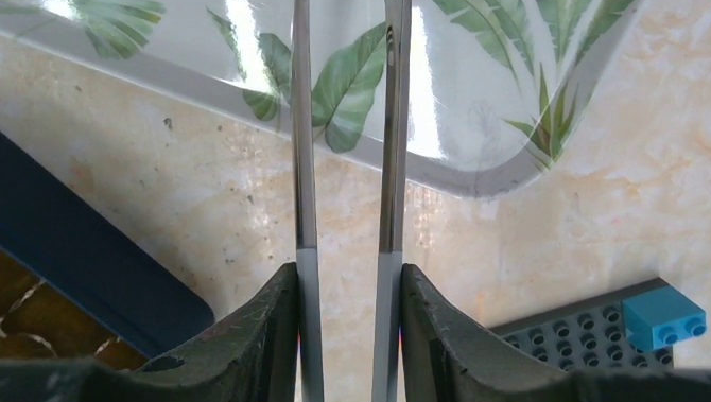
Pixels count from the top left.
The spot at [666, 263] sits 28.4 cm from the camera.
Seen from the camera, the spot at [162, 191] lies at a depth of 24.9 cm.
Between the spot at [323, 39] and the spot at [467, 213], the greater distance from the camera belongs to the spot at [467, 213].
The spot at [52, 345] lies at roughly 23.2 cm from the camera.
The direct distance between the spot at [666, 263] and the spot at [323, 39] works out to 25.1 cm.
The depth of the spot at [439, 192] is 24.9 cm.
